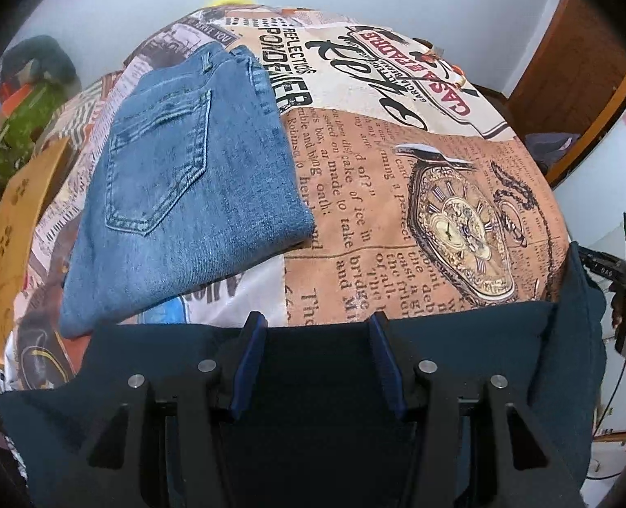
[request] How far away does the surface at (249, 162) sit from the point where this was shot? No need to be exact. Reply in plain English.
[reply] The estimated depth of the surface at (249, 162) from the camera is 14 centimeters.
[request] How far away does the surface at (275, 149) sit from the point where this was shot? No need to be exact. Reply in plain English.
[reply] The estimated depth of the surface at (275, 149) from the camera is 14 centimeters.
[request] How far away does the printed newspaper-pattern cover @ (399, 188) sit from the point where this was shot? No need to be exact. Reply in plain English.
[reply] The estimated depth of the printed newspaper-pattern cover @ (399, 188) from the camera is 17 centimeters.
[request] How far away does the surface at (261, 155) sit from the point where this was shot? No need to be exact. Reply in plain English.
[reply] The estimated depth of the surface at (261, 155) from the camera is 14 centimeters.
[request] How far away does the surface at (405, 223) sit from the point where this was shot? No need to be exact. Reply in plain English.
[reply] The estimated depth of the surface at (405, 223) from the camera is 16 centimeters.
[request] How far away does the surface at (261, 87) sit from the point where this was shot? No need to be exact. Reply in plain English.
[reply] The estimated depth of the surface at (261, 87) from the camera is 16 centimeters.
